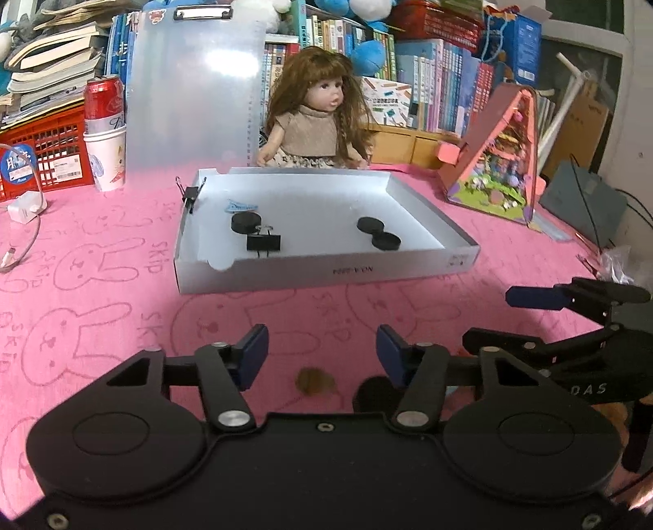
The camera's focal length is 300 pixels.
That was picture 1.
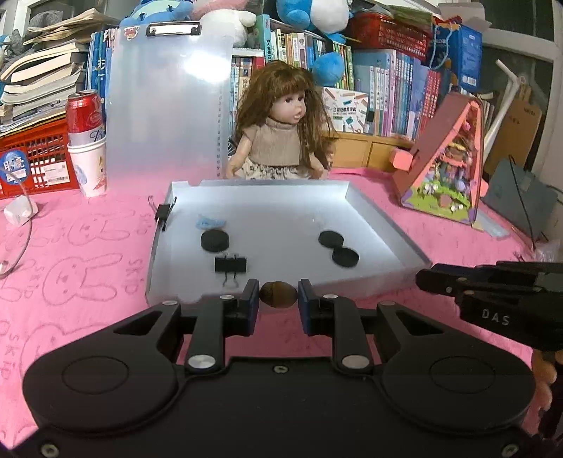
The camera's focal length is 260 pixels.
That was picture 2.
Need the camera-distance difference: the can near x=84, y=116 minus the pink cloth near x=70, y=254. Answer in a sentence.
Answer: Depth difference is 5.0cm.
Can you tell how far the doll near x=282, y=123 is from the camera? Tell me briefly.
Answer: Somewhere near 43.3cm.
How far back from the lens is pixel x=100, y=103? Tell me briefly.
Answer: 32.8cm or so.
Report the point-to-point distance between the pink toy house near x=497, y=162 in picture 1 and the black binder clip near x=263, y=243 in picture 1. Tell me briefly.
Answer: Approximately 43.5cm.
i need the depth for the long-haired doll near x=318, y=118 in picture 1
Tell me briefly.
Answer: About 46.3cm from the camera.
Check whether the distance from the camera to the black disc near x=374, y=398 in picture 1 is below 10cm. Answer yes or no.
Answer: no
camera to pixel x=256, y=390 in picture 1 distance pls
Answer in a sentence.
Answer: I'd estimate 17.5cm.
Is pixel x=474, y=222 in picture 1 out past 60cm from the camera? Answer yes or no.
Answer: no
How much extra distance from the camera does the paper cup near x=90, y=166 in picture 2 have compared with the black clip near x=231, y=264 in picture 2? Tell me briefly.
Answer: Roughly 8.6cm farther from the camera.
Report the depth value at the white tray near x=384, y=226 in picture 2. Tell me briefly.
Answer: Roughly 36.5cm from the viewpoint.
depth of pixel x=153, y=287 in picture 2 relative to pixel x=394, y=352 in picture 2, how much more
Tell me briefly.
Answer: By about 13.5cm.
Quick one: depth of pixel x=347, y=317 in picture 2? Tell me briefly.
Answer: Maybe 8.5cm.
